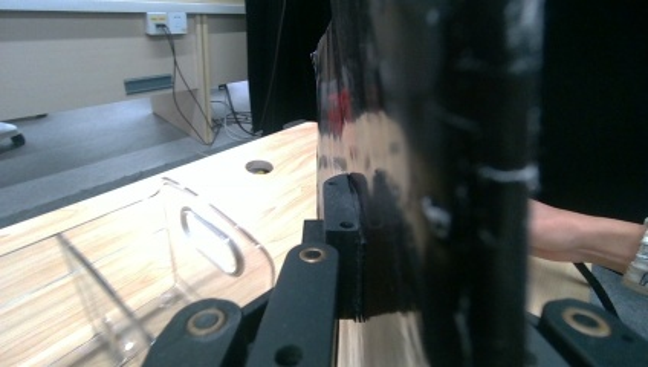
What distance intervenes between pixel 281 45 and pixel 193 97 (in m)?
0.54

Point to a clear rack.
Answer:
(138,253)

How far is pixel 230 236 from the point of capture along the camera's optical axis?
245 mm

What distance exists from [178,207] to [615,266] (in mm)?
471

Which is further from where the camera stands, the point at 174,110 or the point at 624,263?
the point at 174,110

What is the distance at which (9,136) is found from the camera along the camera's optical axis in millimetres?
1486

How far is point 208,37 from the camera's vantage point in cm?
158.3

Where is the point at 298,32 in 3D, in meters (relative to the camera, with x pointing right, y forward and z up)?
(-0.120, 1.534, 0.699)

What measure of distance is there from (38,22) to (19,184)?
25.34 inches

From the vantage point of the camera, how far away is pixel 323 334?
2.13 inches

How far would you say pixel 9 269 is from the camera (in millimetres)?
231

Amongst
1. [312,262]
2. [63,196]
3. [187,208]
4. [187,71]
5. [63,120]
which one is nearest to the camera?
[312,262]

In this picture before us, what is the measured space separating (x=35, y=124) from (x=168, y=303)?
197.2cm

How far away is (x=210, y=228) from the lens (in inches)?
10.12

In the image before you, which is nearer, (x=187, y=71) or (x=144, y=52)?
(x=144, y=52)

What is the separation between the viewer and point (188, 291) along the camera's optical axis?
0.34 meters

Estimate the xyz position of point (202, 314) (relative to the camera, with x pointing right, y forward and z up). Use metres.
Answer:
(-0.023, 0.061, -0.024)

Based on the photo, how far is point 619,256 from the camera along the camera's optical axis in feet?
1.20
